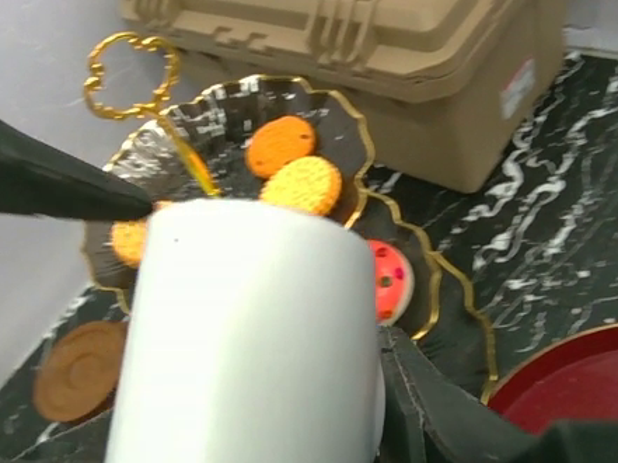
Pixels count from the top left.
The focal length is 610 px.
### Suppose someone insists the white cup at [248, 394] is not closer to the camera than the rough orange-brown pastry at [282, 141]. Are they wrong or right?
wrong

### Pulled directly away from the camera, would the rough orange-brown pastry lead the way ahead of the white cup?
yes

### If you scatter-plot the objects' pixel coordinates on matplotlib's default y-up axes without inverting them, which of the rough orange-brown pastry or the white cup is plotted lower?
the rough orange-brown pastry

